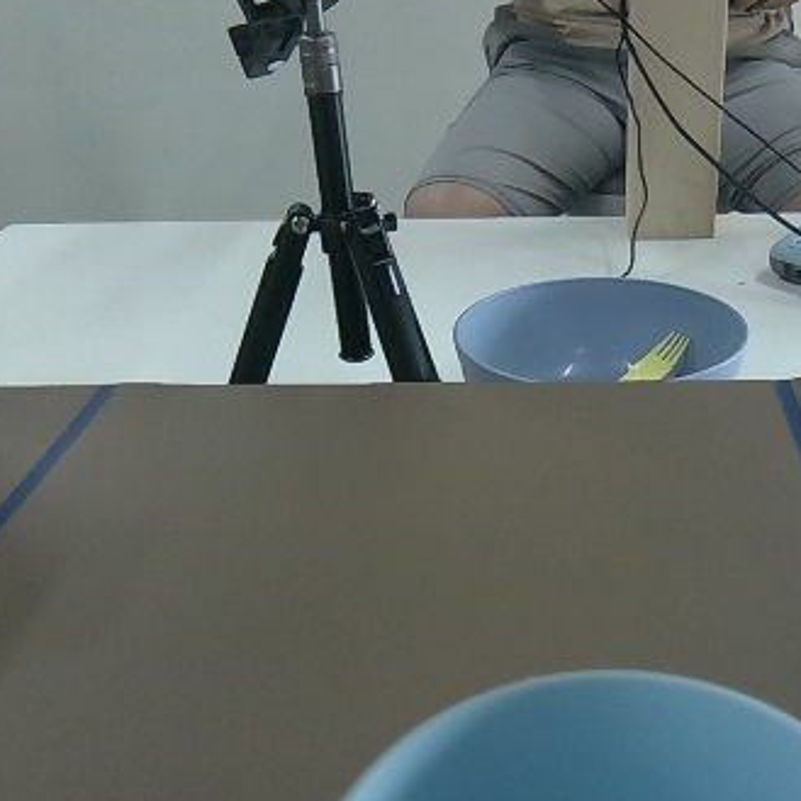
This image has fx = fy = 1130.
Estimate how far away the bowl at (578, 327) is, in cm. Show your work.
Real size ≈ 19.4 cm
Edge pixels: (454, 329), (746, 329)
Size in pixels = 746 - 454 = 292 px
Depth = focal length × real size / size in pixels = 1130 × 19.4 / 292 = 75.1 cm
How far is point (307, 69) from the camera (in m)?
0.649
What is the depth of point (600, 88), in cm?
150.5
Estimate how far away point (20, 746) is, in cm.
40.6
